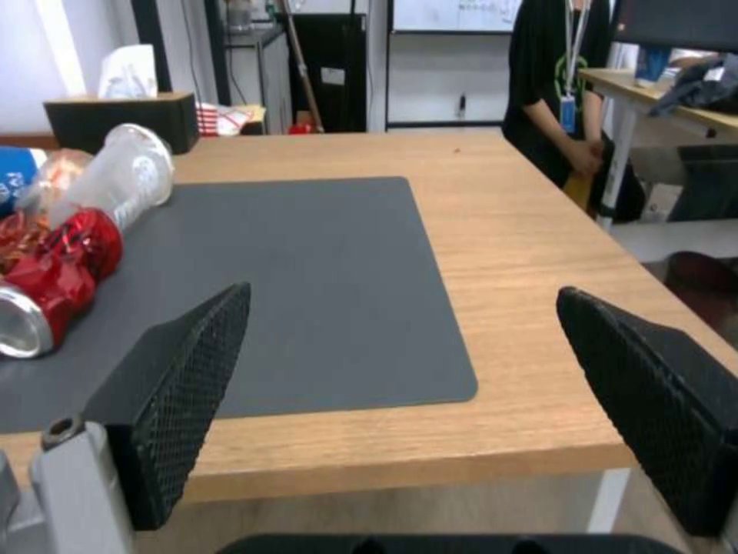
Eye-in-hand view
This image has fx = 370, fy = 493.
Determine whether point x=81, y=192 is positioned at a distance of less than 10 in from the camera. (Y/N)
N
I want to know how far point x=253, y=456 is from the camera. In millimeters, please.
It's 241 mm away.
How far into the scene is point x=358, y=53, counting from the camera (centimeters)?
Its depth is about 256.5 cm.
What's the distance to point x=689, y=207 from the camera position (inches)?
About 58.6 in.
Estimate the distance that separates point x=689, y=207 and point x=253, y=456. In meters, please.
Straight line: 1.874 m.
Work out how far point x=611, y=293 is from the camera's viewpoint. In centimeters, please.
Point x=611, y=293 sits about 36.5 cm away.
